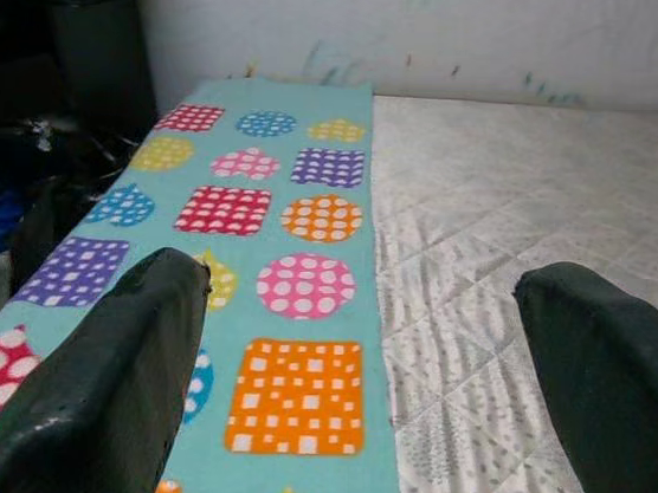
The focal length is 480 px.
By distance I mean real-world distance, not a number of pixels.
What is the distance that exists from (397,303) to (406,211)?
22.0 centimetres

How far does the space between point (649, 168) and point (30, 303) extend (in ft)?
3.514

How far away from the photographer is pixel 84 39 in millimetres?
940

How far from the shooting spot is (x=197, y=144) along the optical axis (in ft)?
3.058

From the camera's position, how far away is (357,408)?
48.0cm

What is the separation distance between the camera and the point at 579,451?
82 mm

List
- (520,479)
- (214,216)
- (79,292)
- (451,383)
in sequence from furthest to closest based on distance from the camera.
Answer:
(214,216), (79,292), (451,383), (520,479)

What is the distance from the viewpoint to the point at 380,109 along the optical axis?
3.725 ft

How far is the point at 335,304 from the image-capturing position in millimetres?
599

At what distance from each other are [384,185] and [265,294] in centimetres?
34.3

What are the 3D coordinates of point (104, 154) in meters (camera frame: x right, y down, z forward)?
(-0.425, -0.174, 0.914)

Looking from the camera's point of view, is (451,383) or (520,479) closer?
(520,479)

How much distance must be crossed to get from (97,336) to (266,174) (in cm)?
80.5

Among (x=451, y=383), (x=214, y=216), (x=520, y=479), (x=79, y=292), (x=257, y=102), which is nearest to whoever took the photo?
(x=520, y=479)

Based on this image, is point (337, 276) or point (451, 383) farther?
point (337, 276)

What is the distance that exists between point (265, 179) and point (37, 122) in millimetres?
512

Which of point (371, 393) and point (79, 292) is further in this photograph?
point (79, 292)

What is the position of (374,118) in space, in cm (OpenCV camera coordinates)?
(10.1, -28.4, 108.7)

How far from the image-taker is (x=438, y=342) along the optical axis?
1.842ft

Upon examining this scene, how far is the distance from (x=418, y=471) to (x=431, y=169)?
1.953 feet

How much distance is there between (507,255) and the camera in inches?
27.55

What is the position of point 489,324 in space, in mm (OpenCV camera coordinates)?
(194, 95, 587)

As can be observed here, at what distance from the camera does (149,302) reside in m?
0.073
